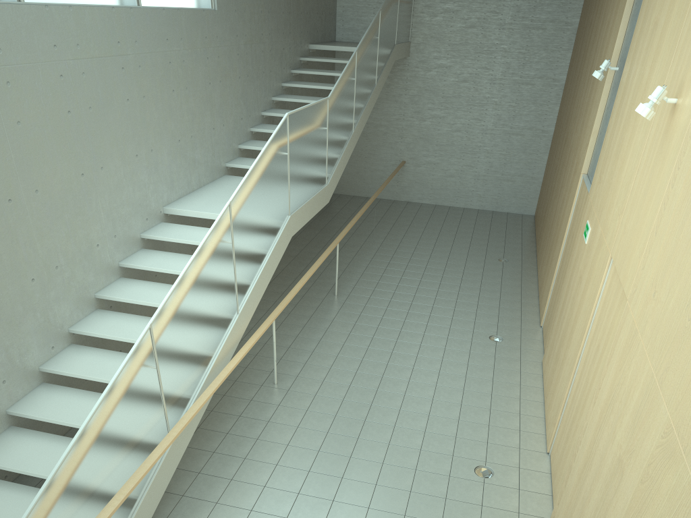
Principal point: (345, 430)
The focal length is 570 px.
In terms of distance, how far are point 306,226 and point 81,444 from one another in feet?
29.7

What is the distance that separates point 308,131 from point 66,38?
8.48ft

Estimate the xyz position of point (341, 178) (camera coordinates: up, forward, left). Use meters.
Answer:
(5.88, 13.37, 0.09)

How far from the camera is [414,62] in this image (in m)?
11.7

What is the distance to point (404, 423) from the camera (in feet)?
20.0

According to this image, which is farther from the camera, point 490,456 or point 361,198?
point 361,198

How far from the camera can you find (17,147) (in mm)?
4535

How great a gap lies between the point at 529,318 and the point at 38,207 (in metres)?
6.36

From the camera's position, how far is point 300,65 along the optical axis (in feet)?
33.4

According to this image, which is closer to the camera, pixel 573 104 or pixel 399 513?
pixel 399 513

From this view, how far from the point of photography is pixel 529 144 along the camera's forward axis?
474 inches

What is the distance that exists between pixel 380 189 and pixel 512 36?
406 centimetres

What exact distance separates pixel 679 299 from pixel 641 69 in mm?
3031

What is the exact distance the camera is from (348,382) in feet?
22.1

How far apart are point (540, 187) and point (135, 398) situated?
11373mm

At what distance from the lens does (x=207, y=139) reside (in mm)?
7423

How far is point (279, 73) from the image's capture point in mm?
9296

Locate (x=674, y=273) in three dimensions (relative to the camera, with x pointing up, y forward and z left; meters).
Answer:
(0.82, 3.00, -1.72)

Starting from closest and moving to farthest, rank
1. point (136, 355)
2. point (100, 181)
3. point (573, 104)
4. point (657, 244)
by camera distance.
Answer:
point (657, 244) < point (136, 355) < point (100, 181) < point (573, 104)

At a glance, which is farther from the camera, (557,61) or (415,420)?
(557,61)

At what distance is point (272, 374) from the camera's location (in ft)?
22.3

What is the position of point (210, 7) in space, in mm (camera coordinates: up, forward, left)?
(5154, 6985, 1649)

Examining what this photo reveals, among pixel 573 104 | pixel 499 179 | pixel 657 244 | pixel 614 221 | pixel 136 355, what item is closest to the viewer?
pixel 657 244
